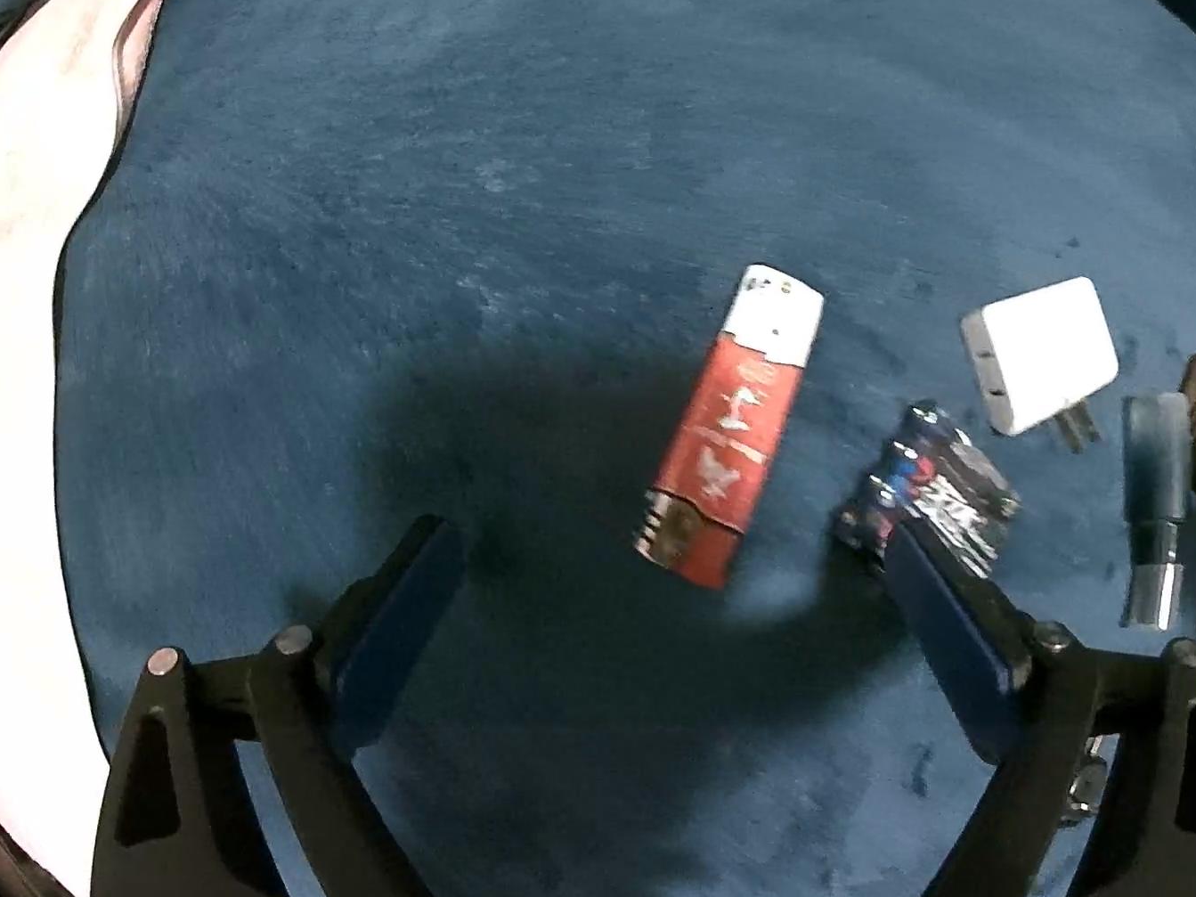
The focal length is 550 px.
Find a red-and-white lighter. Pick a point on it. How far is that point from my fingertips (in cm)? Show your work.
Where the fingertips would meet: pixel (678, 518), depth ≈ 13.1 cm
Red-and-white lighter: pixel (731, 433), depth ≈ 12.6 cm
Ahead = object depth − fingertip depth = 12.6 − 13.1 = -0.5 cm
Right of the fingertips ≈ 1.2 cm
Down from the fingertips ≈ -2.1 cm
Total distance = √(ahead² + right² + down²) = √((-0.5)² + 1.2² + (-2.1)²) = 2.5 cm
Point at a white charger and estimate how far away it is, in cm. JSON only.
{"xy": [1037, 353], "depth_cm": 14.7}
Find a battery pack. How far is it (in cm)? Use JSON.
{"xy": [934, 491], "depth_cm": 13.3}
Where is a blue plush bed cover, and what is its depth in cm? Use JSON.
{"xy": [591, 90], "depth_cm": 15.5}
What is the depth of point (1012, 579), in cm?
13.9
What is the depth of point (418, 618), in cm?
8.9
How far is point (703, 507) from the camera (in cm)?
12.0
